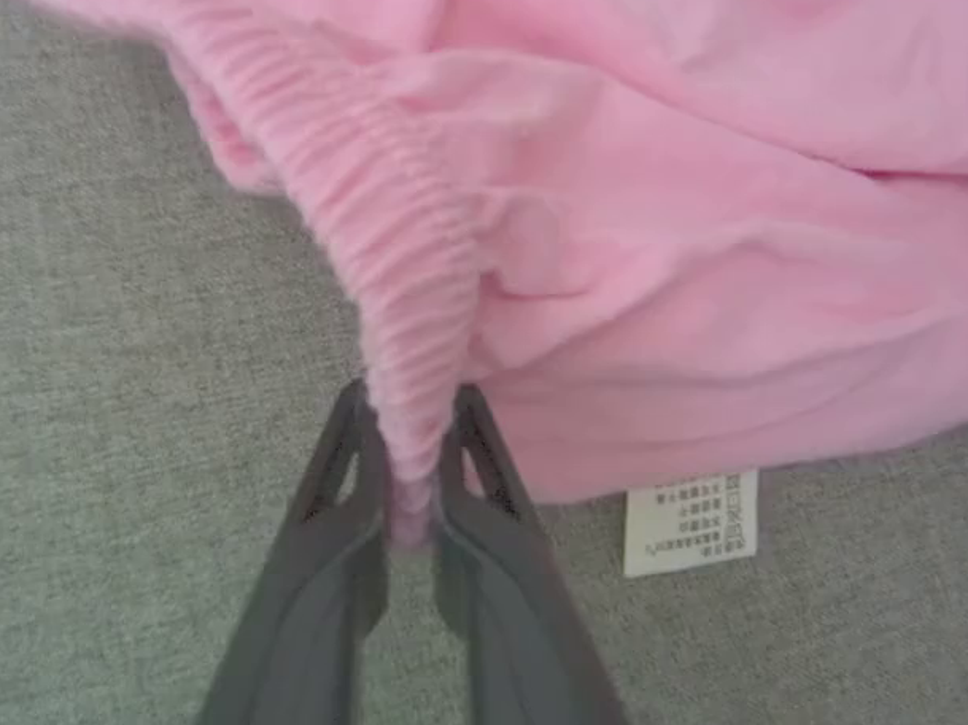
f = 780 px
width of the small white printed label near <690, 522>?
1.5 centimetres
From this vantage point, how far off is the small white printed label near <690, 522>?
14.2 centimetres
